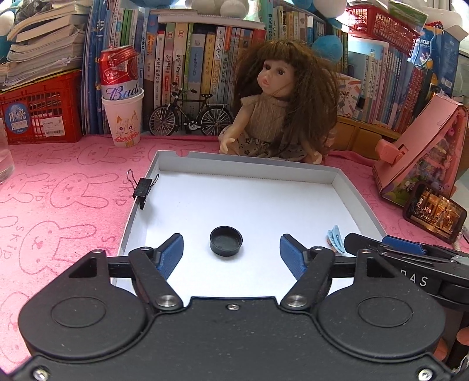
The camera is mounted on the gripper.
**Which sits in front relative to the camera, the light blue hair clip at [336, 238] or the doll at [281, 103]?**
the light blue hair clip

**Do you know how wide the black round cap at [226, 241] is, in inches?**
1.3 inches

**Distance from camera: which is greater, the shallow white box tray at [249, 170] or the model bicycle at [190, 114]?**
the model bicycle

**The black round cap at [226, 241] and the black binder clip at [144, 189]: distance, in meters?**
0.105 meters

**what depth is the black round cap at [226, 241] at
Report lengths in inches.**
8.8 inches

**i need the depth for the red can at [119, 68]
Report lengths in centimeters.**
27.1 centimeters

